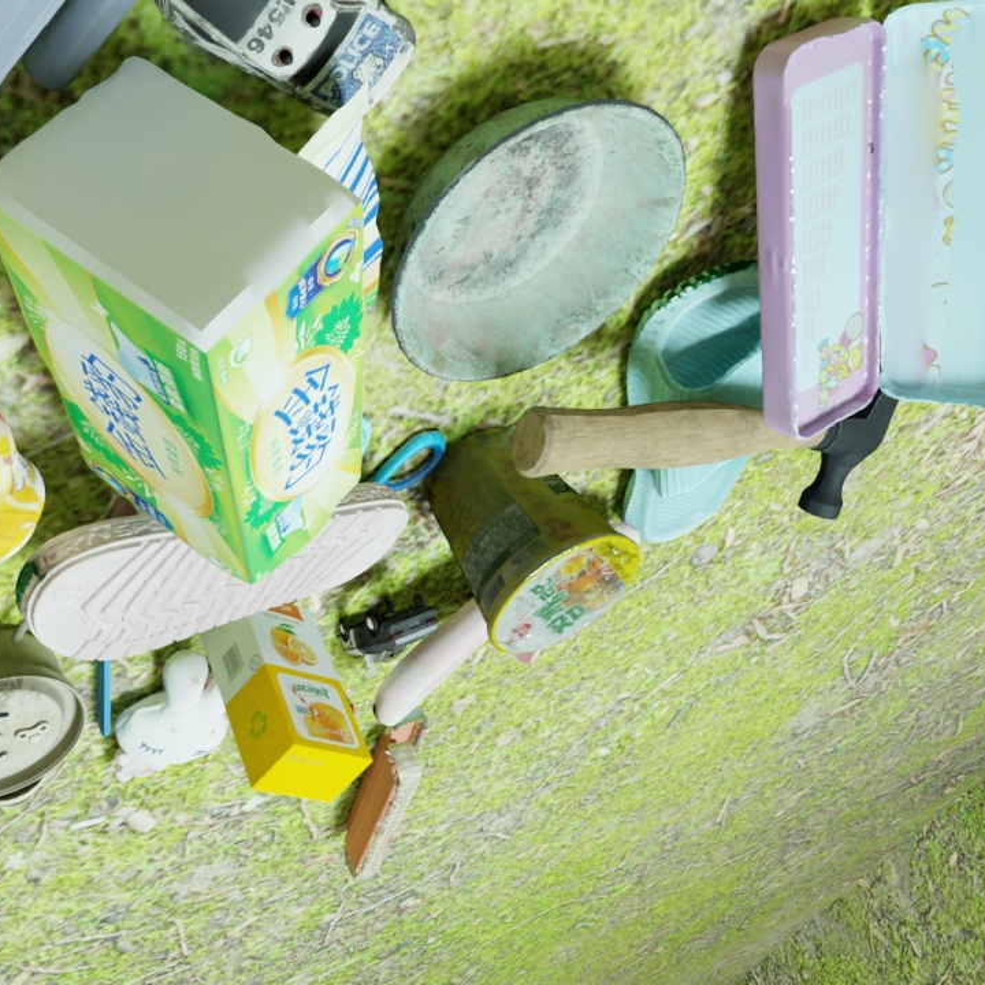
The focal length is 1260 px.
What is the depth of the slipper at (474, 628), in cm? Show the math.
Edges: (373, 712), (621, 521)
True size across the view ≈ 21.0 cm
Size in pixels = sqrt((621 - 373)^2 + (712 - 521)^2) = 313 px
Depth = focal length * true size / size in pixels = 1260 * 21.0 / 313 = 84.5 cm
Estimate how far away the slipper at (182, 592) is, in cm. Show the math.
Edges: (21, 612), (409, 516)
True size across the view ≈ 20.2 cm
Size in pixels = sqrt((409 - 21)^2 + (612 - 516)^2) = 400 px
Depth = focal length * true size / size in pixels = 1260 * 20.2 / 400 = 63.6 cm
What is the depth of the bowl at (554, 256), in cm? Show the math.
Edges: (653, 109), (406, 356)
True size across the view ≈ 16.4 cm
Size in pixels = sqrt((653 - 406)^2 + (356 - 109)^2) = 349 px
Depth = focal length * true size / size in pixels = 1260 * 16.4 / 349 = 59.2 cm
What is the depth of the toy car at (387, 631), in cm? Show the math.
Edges: (343, 648), (433, 607)
True size across the view ≈ 6.3 cm
Size in pixels = sqrt((433 - 343)^2 + (648 - 607)^2) = 99 px
Depth = focal length * true size / size in pixels = 1260 * 6.3 / 99 = 80.2 cm
